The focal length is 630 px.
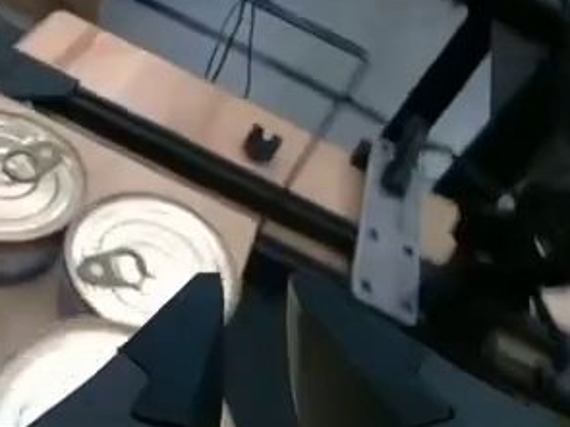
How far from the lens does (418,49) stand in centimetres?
295.6

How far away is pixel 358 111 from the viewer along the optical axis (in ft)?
7.923

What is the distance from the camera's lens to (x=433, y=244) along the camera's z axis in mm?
516

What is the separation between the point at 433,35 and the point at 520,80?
249.1 cm

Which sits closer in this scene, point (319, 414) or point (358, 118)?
point (319, 414)

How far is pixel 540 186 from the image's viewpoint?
38.5cm

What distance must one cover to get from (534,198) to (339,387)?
0.336m

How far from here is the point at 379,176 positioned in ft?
1.774

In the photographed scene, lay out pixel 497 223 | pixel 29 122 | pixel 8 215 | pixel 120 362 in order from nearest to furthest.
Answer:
1. pixel 120 362
2. pixel 8 215
3. pixel 29 122
4. pixel 497 223

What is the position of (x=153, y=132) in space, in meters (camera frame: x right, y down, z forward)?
(-0.098, -0.060, 0.456)

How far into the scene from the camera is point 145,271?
0.290 metres

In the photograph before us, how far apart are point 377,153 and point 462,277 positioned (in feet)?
0.507

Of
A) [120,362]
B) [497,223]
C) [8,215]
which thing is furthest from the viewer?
[497,223]

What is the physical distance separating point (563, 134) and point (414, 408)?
364mm

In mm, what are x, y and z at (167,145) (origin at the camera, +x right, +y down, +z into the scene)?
(-87, -50, 452)

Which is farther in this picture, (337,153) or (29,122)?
(337,153)

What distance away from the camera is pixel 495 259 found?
41.1 cm

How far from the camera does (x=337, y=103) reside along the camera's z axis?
2.390 m

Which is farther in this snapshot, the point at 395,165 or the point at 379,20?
the point at 379,20

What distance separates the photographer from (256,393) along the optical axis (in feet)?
1.231

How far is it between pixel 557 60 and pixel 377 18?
2.403 meters

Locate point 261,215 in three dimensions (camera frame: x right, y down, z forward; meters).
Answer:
(-0.018, 0.001, 0.459)
